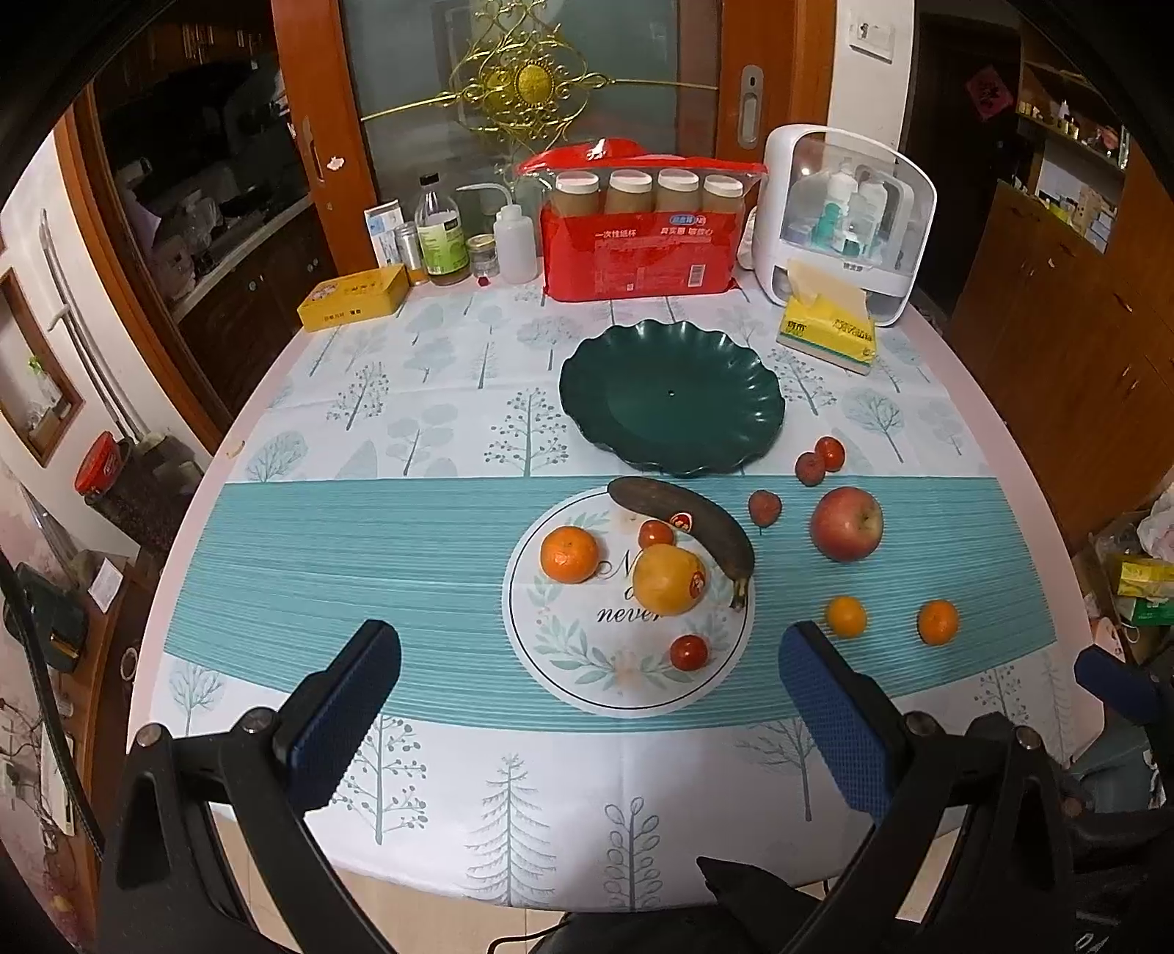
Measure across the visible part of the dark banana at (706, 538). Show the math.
Physical span ≈ 12.6 cm
Endpoints: (638, 477), (750, 578)
Span in pixels = √((750 - 638)² + (578 - 477)²) = 151 px
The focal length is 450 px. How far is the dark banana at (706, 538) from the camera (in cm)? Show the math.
Depth = focal length · physical span / span in pixels = 450 · 12.6 / 151 = 37.5 cm
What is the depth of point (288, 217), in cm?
131.7
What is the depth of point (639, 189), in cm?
46.8
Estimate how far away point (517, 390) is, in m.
0.499
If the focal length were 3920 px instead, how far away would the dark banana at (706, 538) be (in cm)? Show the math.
Depth = focal length · physical span / span in pixels = 3920 · 12.6 / 151 = 327.1 cm
